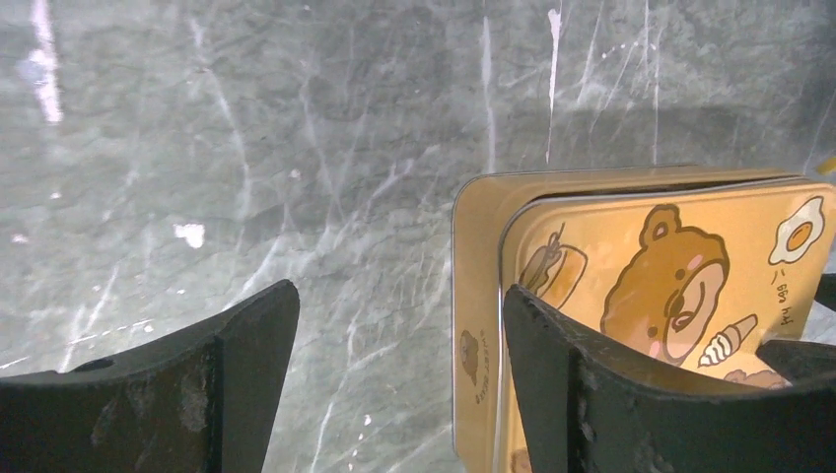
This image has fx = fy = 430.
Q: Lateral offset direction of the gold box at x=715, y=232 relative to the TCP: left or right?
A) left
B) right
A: B)
